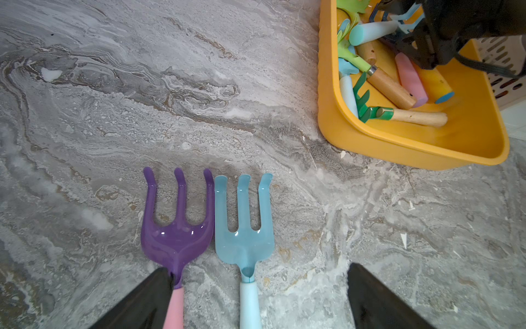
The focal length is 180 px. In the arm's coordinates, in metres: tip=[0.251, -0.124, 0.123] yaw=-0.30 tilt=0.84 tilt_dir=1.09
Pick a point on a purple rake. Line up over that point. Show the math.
Purple rake: pixel (176, 242)
Spot straight below the gripper: (238, 256)
Error right in the picture ≈ -0.062 m
Error up in the picture ≈ 0.013 m
Picture right, in the arm's axes = (cos(yaw), sin(yaw)) = (cos(-0.30), sin(-0.30)) = (0.955, -0.296)
Picture up, in the arm's axes = (-sin(yaw), cos(yaw)) = (0.296, 0.955)
Move = error right * picture right + error up * picture up = -0.062 * (0.955, -0.296) + 0.013 * (0.296, 0.955) = (-0.055, 0.031) m
Target = tip + move = (0.251, -0.124) + (-0.055, 0.031) = (0.196, -0.093) m
Distance to move = sqrt((-0.055)^2 + 0.031^2) = 0.063 m
Lined up to begin with (within 0.02 m)? 0.063 >= 0.02, so no
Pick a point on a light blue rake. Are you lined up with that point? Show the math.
Light blue rake: pixel (244, 242)
Spot straight below the gripper: (238, 256)
Error right in the picture ≈ 0.006 m
Error up in the picture ≈ 0.013 m
Picture right, in the arm's axes = (cos(yaw), sin(yaw)) = (cos(-0.30), sin(-0.30)) = (0.955, -0.296)
Picture up, in the arm's axes = (-sin(yaw), cos(yaw)) = (0.296, 0.955)
Move = error right * picture right + error up * picture up = 0.006 * (0.955, -0.296) + 0.013 * (0.296, 0.955) = (0.010, 0.011) m
Target = tip + move = (0.251, -0.124) + (0.010, 0.011) = (0.261, -0.113) m
Distance to move = sqrt(0.010^2 + 0.011^2) = 0.015 m
Lined up (within 0.02 m)? 0.015 < 0.02, so yes
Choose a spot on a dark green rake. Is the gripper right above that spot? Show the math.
Dark green rake: pixel (363, 99)
Spot straight below the gripper: (238, 256)
Error right in the picture ≈ 0.180 m
Error up in the picture ≈ 0.200 m
Picture right, in the arm's axes = (cos(yaw), sin(yaw)) = (cos(-0.30), sin(-0.30)) = (0.955, -0.296)
Picture up, in the arm's axes = (-sin(yaw), cos(yaw)) = (0.296, 0.955)
Move = error right * picture right + error up * picture up = 0.180 * (0.955, -0.296) + 0.200 * (0.296, 0.955) = (0.231, 0.138) m
Target = tip + move = (0.251, -0.124) + (0.231, 0.138) = (0.482, 0.014) m
Distance to move = sqrt(0.231^2 + 0.138^2) = 0.269 m
Lined up (within 0.02 m)? 0.269 >= 0.02, so no
